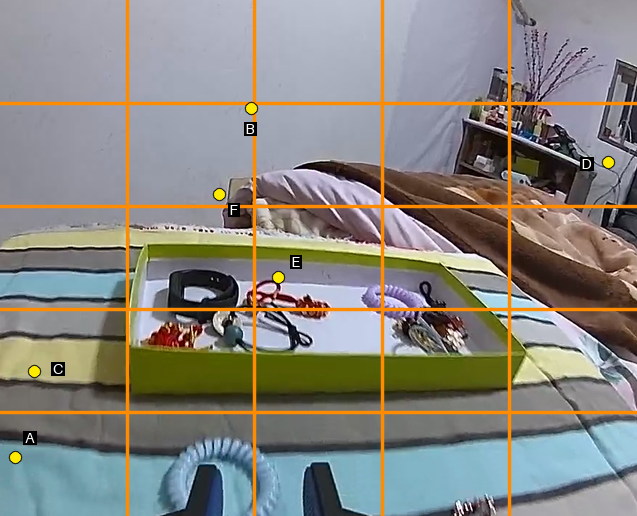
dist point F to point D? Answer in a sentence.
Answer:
I get 2.15 meters.
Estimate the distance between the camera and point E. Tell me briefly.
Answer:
Somewhere near 0.39 meters.
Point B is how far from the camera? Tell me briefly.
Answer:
Estimated at 1.45 meters.
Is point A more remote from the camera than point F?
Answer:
No
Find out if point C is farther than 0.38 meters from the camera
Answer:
No
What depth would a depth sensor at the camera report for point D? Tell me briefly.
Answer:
Close to 2.17 meters.
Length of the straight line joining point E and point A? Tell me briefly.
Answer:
0.26 meters
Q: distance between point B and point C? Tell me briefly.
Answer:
Around 1.35 meters.
